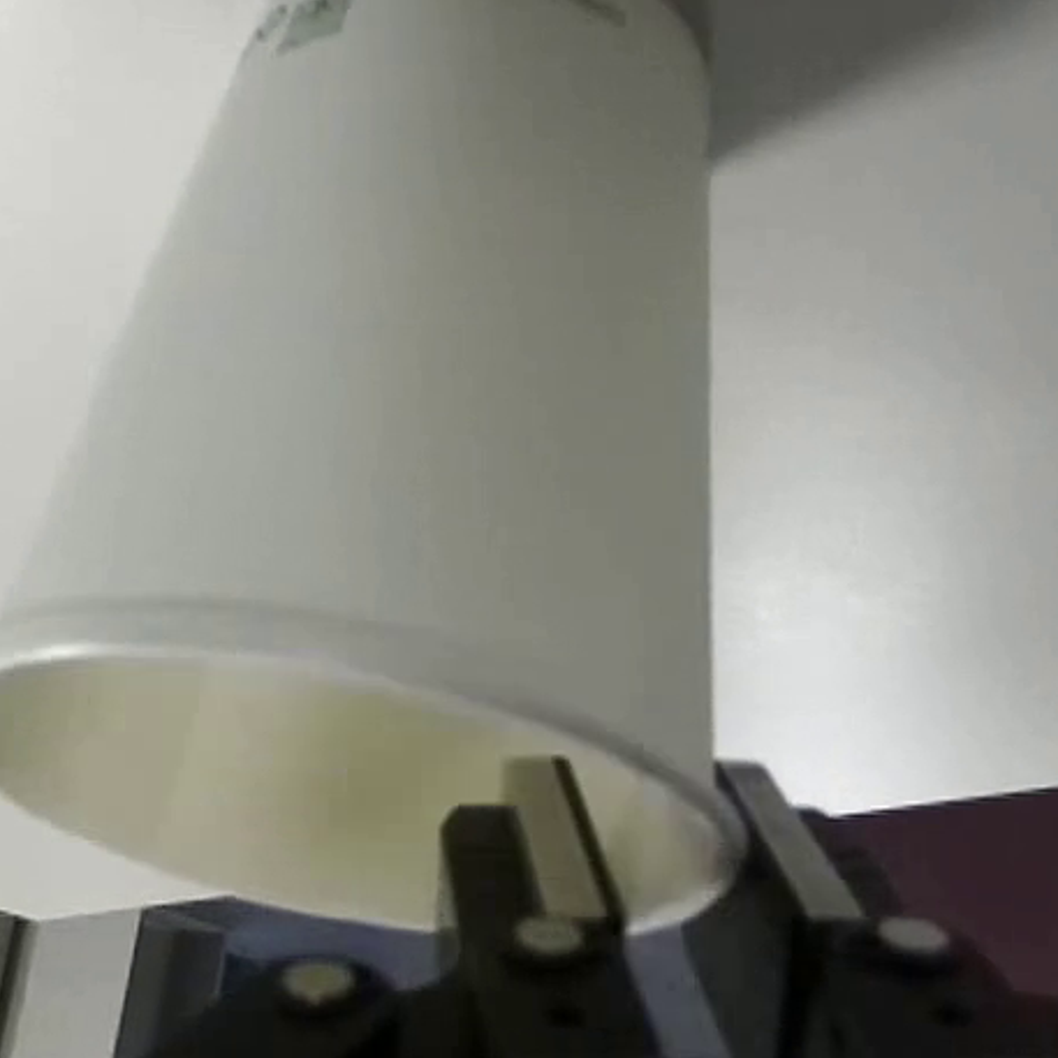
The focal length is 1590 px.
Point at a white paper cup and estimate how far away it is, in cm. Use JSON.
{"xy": [417, 350], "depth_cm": 14.0}
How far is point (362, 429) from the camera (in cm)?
13.6
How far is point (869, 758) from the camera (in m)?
0.366
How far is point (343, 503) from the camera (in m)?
0.132
